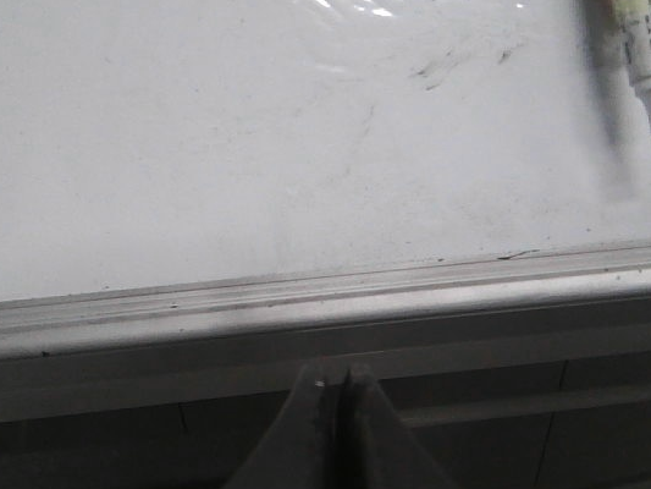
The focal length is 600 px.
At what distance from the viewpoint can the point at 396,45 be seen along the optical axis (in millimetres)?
214

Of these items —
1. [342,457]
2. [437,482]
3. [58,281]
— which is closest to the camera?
[437,482]

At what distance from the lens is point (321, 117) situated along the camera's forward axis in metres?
0.210

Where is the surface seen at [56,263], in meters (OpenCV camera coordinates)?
(-0.088, 0.006, 0.200)

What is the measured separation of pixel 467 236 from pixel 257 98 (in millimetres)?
88

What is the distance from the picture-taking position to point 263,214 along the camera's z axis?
0.683ft

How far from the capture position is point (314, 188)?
20.9 centimetres

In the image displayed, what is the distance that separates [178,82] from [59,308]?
84mm

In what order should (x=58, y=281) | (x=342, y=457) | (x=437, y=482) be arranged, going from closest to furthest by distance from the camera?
(x=437, y=482)
(x=342, y=457)
(x=58, y=281)

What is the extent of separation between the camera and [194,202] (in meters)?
0.206

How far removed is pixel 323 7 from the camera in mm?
212

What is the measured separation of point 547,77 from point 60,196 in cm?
17.6

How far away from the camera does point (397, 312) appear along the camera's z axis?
0.640 feet

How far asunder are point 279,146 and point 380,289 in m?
0.060

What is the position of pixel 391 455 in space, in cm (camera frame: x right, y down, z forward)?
(0.9, 2.9, 8.3)

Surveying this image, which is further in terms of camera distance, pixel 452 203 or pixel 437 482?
pixel 452 203

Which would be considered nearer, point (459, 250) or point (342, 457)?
point (342, 457)

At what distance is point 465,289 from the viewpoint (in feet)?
0.663

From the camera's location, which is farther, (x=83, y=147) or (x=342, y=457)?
(x=83, y=147)

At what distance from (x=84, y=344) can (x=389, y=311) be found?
93mm

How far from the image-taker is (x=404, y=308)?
0.642ft

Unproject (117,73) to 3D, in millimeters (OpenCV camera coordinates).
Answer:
(-70, -58, 206)

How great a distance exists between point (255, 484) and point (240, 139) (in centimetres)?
15.0
